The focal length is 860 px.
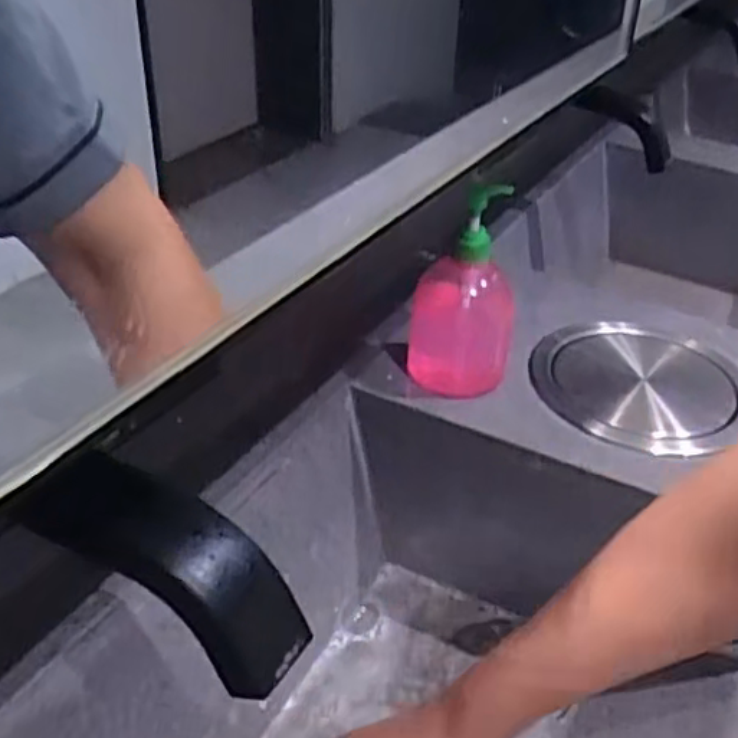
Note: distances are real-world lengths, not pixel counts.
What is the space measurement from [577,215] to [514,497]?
0.673 meters

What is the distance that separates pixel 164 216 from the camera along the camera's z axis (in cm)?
51.5

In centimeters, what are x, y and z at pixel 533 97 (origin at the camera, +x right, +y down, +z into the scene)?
(32.4, -53.4, 168.7)

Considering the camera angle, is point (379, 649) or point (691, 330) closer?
point (379, 649)

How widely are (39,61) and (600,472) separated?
45.9 centimetres

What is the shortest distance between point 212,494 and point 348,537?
172mm

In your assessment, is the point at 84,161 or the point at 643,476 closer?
the point at 84,161

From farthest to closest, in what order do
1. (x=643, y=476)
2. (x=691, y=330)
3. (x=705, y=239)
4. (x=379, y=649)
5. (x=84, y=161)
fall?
(x=705, y=239)
(x=691, y=330)
(x=379, y=649)
(x=643, y=476)
(x=84, y=161)

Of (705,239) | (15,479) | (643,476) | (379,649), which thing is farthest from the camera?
(705,239)

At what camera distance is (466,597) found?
78.2 cm

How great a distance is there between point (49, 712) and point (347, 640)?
290 millimetres

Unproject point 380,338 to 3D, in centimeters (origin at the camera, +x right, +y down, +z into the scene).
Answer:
(1.2, -2.8, 81.0)

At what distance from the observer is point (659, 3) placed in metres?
2.199

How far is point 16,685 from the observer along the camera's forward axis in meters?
0.489

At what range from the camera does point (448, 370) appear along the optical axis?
2.426 ft

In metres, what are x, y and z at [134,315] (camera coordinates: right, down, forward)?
(-0.136, -0.031, 0.526)

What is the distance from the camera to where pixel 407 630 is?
75.3cm

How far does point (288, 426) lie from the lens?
685 millimetres

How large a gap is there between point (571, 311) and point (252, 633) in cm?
55.8

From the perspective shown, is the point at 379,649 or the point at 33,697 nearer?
the point at 33,697

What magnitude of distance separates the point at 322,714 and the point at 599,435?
1.029 ft

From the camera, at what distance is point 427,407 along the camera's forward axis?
0.712 metres

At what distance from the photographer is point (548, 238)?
4.166ft
